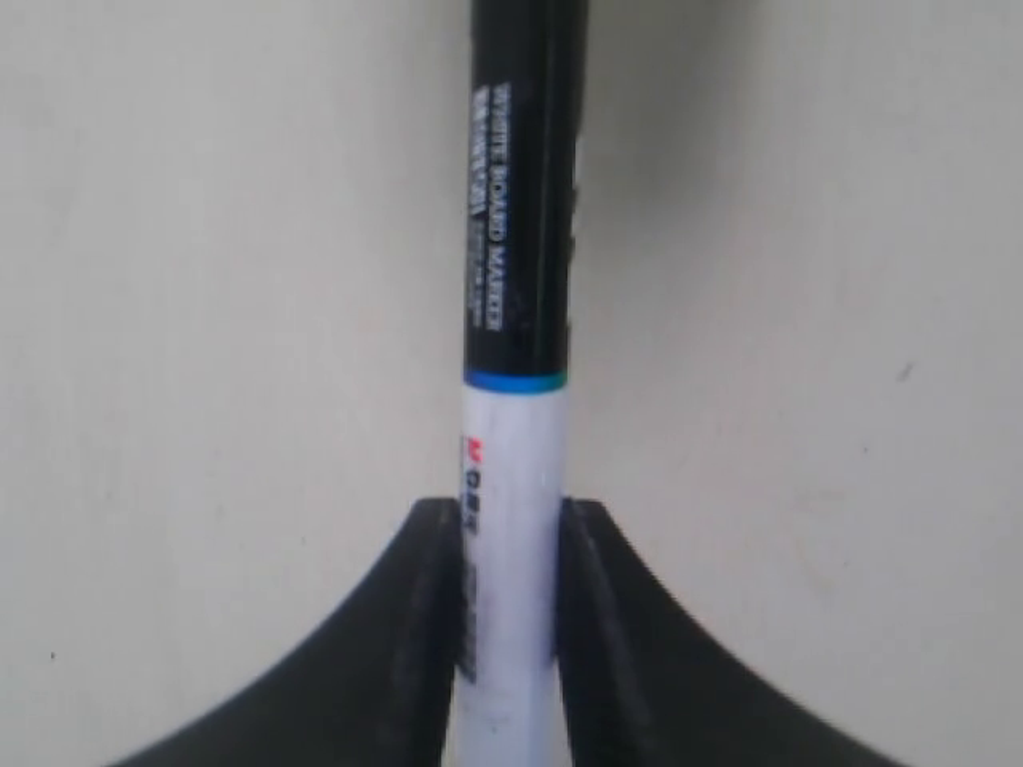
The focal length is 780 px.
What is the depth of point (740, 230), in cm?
14.7
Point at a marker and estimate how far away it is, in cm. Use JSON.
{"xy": [528, 40], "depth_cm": 8.9}
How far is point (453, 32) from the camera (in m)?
0.146
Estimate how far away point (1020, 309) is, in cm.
14.2
